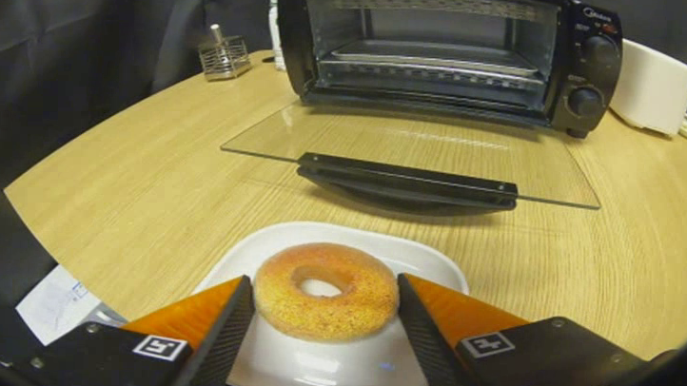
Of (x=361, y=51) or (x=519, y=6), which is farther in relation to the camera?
(x=361, y=51)

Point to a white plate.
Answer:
(326, 378)

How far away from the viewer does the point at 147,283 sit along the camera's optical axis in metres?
0.179

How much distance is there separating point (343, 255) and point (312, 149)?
0.166m

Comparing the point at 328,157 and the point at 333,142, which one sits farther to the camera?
the point at 333,142

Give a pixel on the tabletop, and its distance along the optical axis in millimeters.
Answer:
[155, 183], 277 millimeters

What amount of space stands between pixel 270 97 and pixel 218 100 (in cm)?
9.9

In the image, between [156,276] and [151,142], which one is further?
[151,142]

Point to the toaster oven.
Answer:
(450, 55)

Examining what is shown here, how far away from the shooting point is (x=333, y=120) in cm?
33.8

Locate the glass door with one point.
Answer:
[412,150]

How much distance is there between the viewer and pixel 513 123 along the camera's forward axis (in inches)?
10.56

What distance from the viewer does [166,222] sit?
230 millimetres

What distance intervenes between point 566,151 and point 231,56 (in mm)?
599

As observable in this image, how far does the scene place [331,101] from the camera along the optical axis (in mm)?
330

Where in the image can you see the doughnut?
(326, 302)

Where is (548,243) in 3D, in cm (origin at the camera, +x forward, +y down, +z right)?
(18.1, 4.2, 14.3)

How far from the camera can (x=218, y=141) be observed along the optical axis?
1.093 ft

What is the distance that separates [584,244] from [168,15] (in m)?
1.175

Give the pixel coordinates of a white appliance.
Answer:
(655,88)

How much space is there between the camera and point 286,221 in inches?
8.91

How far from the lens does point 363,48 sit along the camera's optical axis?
1.184ft

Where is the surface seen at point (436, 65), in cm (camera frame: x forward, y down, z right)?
(29.4, -15.3, 10.0)
